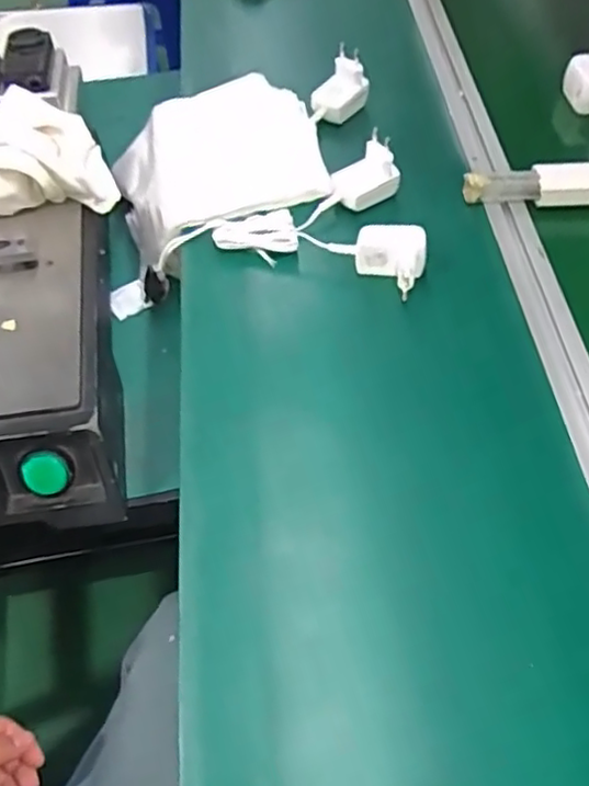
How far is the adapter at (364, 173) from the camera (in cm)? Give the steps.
Edges: (388, 141), (335, 198)
True span ≈ 7.5 cm
Apparent span = sqrt((388 - 335)^2 + (198 - 141)^2) = 78 px
Focal length ≈ 690 px
Depth = focal length * true span / apparent span = 690 * 7.5 / 78 = 66.3 cm
